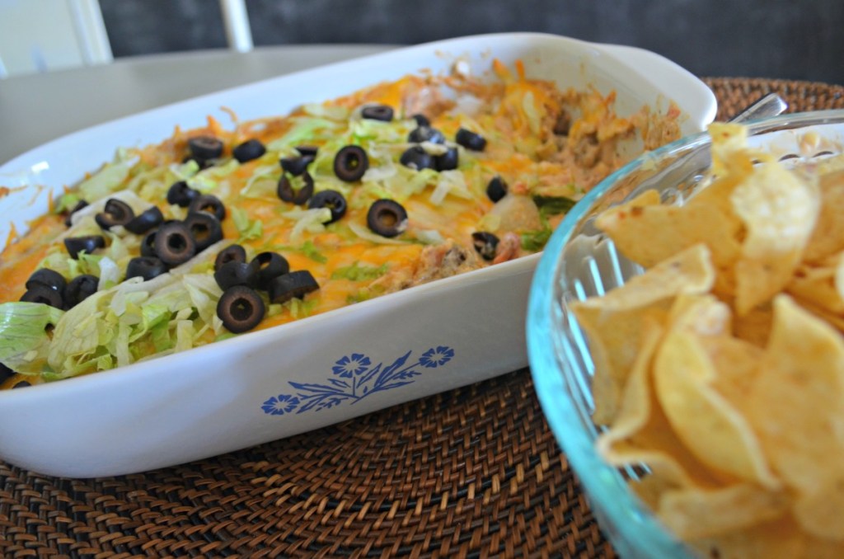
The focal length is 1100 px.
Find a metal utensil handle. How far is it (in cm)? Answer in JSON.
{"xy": [762, 109], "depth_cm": 50.0}
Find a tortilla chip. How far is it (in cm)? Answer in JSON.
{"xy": [629, 319], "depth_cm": 34.3}
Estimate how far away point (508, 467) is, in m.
0.433
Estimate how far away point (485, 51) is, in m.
0.642
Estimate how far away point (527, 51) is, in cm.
63.6
